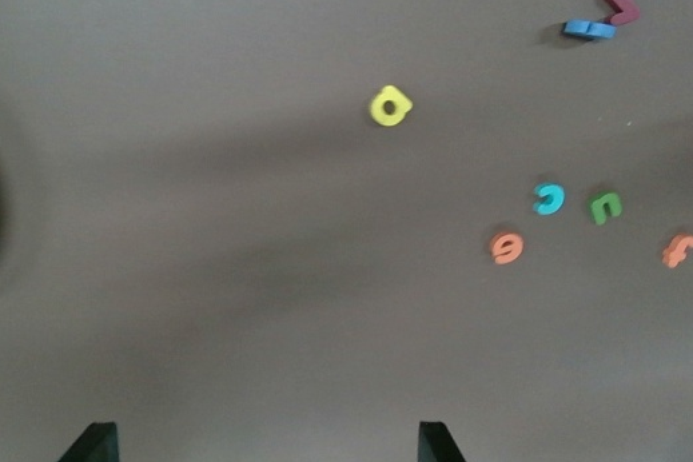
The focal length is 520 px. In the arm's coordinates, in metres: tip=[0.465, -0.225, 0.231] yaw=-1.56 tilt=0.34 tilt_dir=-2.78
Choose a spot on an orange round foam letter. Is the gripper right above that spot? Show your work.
Orange round foam letter: pixel (509, 245)
Where the gripper would land: (246, 194)
Error right in the image ~ 0.212 m
Error up in the image ~ -0.057 m
Image right, in the arm's axes = (cos(yaw), sin(yaw)) = (cos(-1.56), sin(-1.56)) = (0.011, -1.000)
Image up, in the arm's axes = (-sin(yaw), cos(yaw)) = (1.000, 0.011)
Move = error right * image right + error up * image up = 0.212 * (0.011, -1.000) + (-0.057) * (1.000, 0.011) = (-0.055, -0.213) m
New position = tip + move = (0.465, -0.225) + (-0.055, -0.213) = (0.410, -0.438) m
Length of the move = sqrt((-0.055)**2 + (-0.213)**2) = 0.220 m
Lined up (within 0.02 m)? 0.220 >= 0.02, so no
